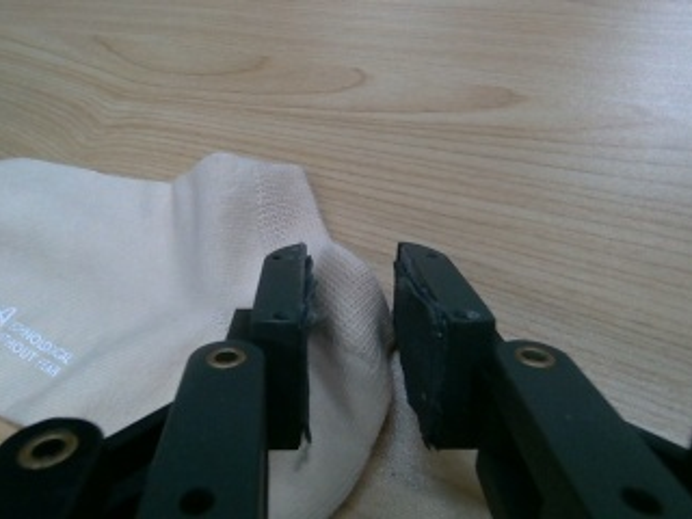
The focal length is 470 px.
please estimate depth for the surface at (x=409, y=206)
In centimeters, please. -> 13.0 centimeters
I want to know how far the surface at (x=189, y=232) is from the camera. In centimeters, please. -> 13.5 centimeters
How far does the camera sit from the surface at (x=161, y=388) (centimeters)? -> 9.7 centimeters
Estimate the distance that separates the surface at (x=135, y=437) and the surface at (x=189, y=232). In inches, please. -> 3.2 inches
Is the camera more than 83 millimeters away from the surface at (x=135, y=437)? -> no
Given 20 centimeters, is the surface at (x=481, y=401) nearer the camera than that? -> yes
